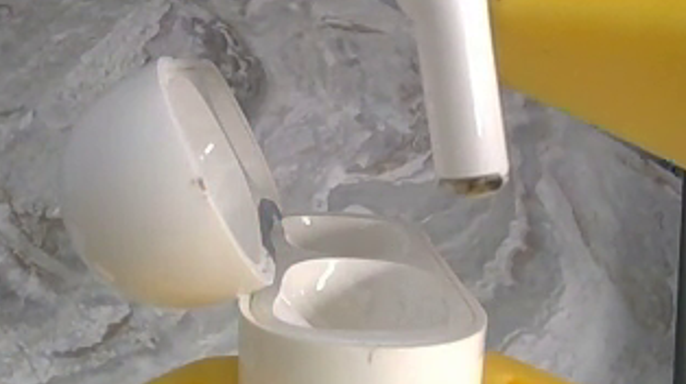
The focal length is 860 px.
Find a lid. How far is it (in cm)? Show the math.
Position in the image: (173, 210)
Edges: (122, 83), (209, 302)
Span in the image = sqrt((209 - 122)^2 + (302 - 83)^2) = 236 px
True span: about 1.9 cm
Depth = focal length * true span / span in the image = 860 * 1.9 / 236 = 6.9 cm
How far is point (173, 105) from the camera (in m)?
0.07
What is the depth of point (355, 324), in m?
0.07
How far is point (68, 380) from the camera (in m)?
0.35
